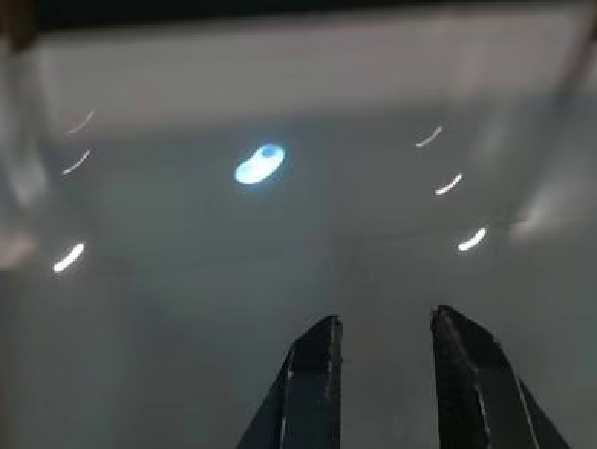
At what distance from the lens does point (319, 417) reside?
0.080 metres

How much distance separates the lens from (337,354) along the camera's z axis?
9.5cm

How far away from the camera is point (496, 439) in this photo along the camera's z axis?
75 mm

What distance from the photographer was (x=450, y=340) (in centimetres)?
9.4

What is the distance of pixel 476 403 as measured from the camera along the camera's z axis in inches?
3.22
